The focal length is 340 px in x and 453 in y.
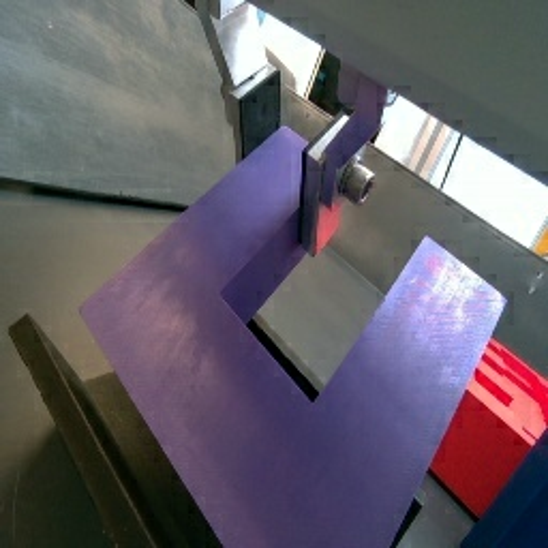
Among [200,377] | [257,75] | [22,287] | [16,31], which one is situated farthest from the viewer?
[16,31]

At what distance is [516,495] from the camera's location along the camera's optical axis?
166 mm

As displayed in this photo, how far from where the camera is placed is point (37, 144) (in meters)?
0.236

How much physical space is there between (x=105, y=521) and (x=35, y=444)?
0.200ft

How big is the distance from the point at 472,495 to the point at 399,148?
100.0 cm

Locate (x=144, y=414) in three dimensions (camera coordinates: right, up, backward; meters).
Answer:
(-0.051, -0.044, -0.137)

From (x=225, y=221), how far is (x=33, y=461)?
0.114m

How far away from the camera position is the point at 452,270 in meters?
0.168

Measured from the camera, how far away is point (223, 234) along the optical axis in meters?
0.179

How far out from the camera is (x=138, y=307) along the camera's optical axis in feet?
0.525

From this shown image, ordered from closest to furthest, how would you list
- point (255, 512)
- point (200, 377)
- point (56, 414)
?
point (56, 414) → point (255, 512) → point (200, 377)

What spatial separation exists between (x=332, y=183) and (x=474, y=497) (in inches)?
7.23

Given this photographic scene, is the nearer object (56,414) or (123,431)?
(56,414)

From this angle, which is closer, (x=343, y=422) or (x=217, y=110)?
(x=343, y=422)

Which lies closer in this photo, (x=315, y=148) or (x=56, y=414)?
(x=56, y=414)

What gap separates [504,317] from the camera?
18.16 inches

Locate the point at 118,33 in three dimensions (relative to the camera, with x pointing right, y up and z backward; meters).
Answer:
(-0.143, 0.173, -0.318)

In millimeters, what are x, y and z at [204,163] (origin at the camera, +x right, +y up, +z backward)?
(-74, 96, -391)

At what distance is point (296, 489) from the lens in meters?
0.124

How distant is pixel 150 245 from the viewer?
0.580 feet

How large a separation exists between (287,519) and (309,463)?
17mm

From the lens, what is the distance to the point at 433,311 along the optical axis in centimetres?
15.6

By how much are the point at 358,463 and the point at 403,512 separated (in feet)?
0.063
